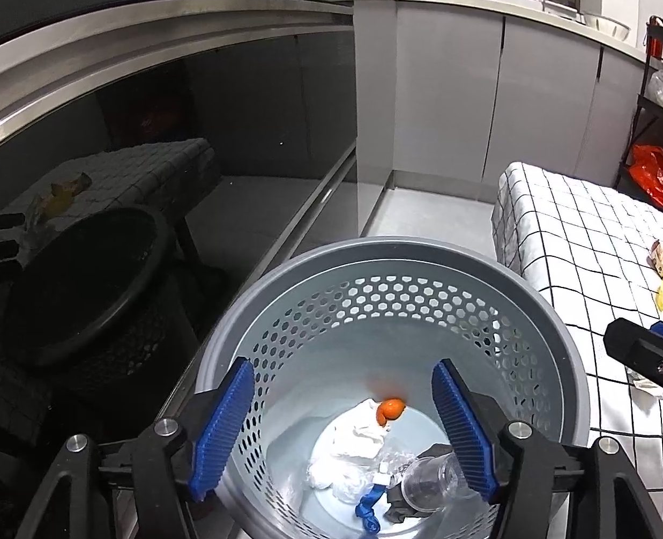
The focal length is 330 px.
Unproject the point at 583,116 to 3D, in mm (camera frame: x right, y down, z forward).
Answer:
(853, -534, 786)

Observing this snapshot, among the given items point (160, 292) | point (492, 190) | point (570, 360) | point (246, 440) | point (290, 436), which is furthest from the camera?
point (492, 190)

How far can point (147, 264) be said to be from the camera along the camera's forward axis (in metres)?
0.227

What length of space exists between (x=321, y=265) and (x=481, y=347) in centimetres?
17.0

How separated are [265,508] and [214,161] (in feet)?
0.890

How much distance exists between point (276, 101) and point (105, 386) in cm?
33.5

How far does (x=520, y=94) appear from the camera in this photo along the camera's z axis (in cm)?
84.8

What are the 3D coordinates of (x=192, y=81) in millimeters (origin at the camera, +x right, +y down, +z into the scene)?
(-112, -149, 213)

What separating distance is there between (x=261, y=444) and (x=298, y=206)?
0.324 m

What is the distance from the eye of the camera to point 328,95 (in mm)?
480

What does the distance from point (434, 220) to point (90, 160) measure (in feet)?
3.563

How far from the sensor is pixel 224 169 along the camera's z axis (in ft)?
0.949

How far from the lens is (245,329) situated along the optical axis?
24.0cm

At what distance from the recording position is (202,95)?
0.756 ft

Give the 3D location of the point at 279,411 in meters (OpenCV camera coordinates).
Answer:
(-0.051, 0.136, 0.294)

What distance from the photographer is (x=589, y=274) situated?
0.886ft

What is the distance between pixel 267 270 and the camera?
0.410 meters

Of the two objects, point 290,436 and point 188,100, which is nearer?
point 188,100

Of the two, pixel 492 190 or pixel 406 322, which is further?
pixel 492 190

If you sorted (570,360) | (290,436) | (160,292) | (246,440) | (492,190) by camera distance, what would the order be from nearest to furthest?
1. (570,360)
2. (246,440)
3. (160,292)
4. (290,436)
5. (492,190)

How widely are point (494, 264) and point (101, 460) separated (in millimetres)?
279

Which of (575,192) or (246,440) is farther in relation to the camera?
(575,192)

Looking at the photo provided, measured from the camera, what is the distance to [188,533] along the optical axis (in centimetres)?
4.4
